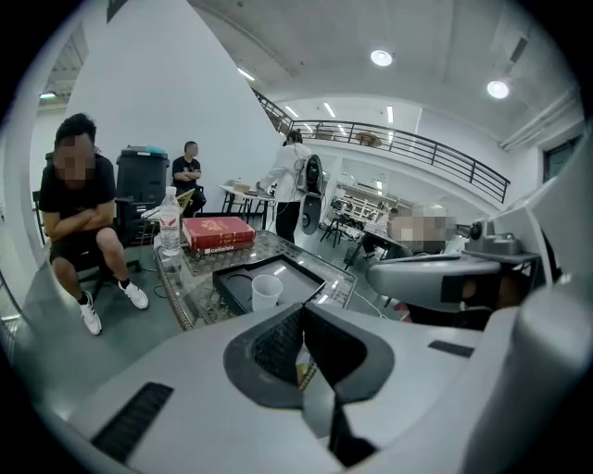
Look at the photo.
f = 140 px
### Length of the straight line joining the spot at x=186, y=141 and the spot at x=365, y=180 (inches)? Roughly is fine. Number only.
189

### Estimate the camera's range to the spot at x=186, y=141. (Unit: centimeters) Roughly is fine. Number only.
156

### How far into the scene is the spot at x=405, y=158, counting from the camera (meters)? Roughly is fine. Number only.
2.92

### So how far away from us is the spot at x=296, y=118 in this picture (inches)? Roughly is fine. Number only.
192

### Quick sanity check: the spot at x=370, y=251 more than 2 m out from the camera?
yes

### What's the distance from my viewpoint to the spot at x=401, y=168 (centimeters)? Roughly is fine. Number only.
307

